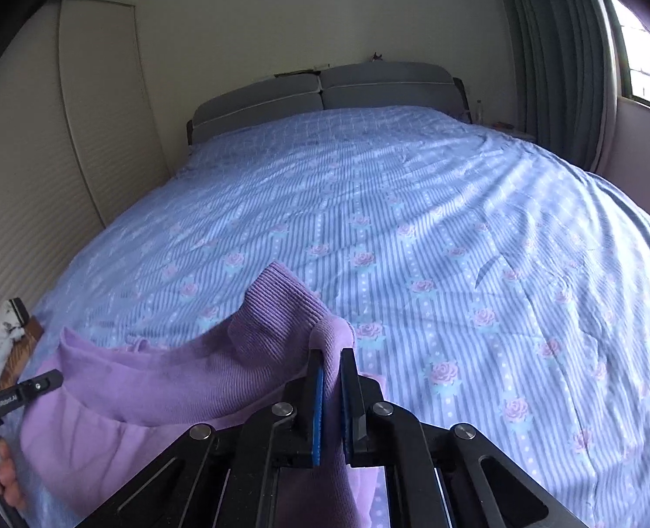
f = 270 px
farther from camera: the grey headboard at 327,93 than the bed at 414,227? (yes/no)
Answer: yes
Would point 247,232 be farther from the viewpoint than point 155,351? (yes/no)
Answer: yes
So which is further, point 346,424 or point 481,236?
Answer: point 481,236
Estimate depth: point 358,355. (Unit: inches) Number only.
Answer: 7.6
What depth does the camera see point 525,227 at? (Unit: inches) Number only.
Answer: 11.2
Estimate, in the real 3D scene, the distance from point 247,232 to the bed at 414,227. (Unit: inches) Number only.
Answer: 8.9
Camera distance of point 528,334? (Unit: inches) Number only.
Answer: 6.9
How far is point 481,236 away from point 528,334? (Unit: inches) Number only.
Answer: 5.5
